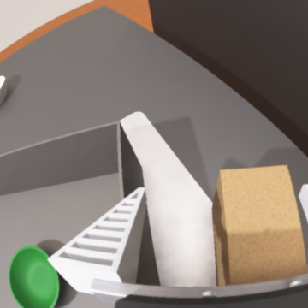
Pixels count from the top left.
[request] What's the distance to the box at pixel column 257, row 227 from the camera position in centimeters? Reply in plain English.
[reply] Measured from the camera, the box at pixel column 257, row 227 is 10.5 cm away.
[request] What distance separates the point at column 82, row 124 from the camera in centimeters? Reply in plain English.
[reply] The z-distance from the camera to the point at column 82, row 124 is 30.1 cm.
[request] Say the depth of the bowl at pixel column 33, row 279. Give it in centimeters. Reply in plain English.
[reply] The bowl at pixel column 33, row 279 has a depth from the camera of 18.7 cm.
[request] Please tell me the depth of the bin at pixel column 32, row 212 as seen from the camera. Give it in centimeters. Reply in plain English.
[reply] Along the camera's viewing axis, the bin at pixel column 32, row 212 is 23.7 cm out.
